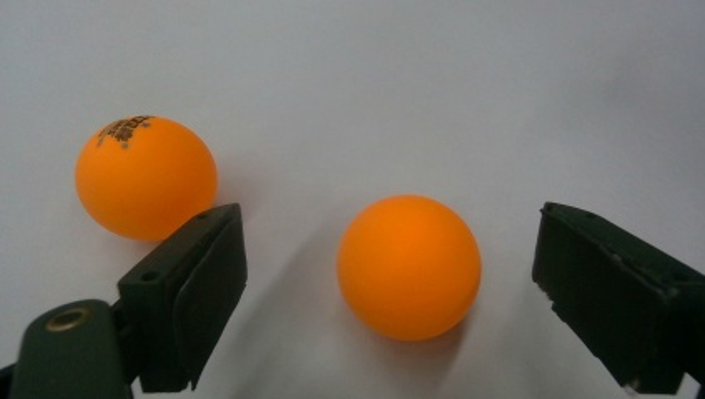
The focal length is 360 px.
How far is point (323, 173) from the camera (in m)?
0.150
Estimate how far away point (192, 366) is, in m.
0.066
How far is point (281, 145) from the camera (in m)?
0.158
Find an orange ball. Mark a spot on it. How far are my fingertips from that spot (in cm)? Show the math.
Where the fingertips would meet: at (383, 223), depth: about 11.4 cm
Orange ball: at (409, 270), depth: about 8.6 cm
Ahead = object depth - fingertip depth = 8.6 - 11.4 = -2.8 cm
Right of the fingertips: about 0.4 cm
Down from the fingertips: about 0.9 cm
Distance = sqrt(ahead^2 + right^2 + down^2) = sqrt((-2.8)^2 + 0.4^2 + 0.9^2) = 3.0 cm
